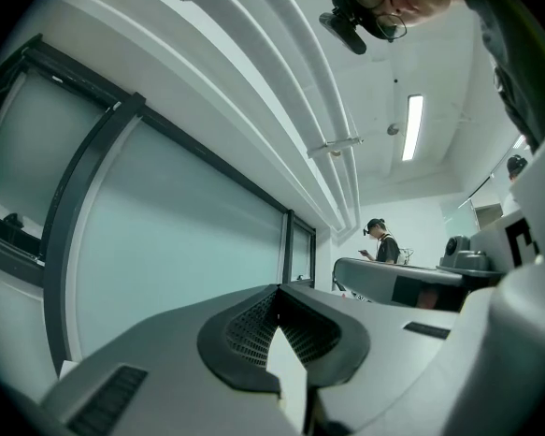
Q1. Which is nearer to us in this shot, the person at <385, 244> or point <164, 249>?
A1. Point <164, 249>

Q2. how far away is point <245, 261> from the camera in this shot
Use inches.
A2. Around 41.9 inches

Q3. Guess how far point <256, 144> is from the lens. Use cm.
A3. Around 77.1 centimeters

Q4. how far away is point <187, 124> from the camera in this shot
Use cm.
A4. Around 61.5 centimeters

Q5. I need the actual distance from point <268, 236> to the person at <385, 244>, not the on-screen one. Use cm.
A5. Around 112.7 centimeters

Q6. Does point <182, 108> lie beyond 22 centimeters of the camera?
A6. Yes

